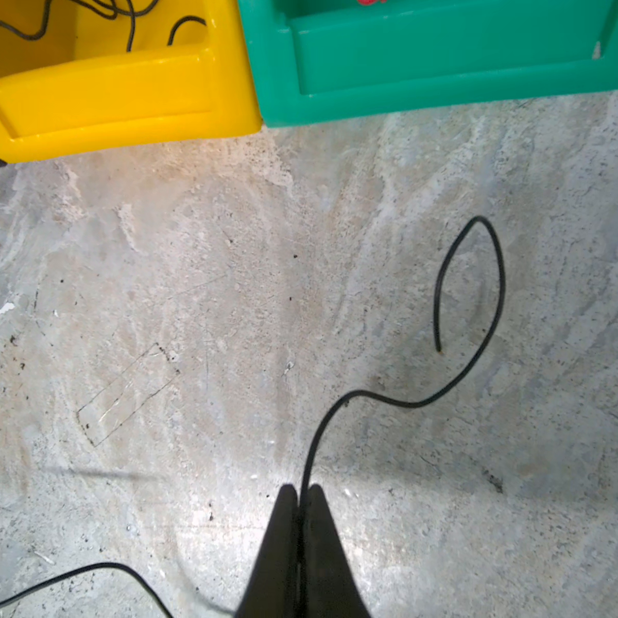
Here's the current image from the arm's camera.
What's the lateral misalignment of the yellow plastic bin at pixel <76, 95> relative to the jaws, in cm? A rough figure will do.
left: 8
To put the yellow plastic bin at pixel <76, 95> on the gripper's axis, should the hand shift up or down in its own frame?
up
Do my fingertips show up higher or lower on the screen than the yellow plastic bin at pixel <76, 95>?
lower
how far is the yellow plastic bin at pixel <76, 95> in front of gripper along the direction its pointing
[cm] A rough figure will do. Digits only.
9
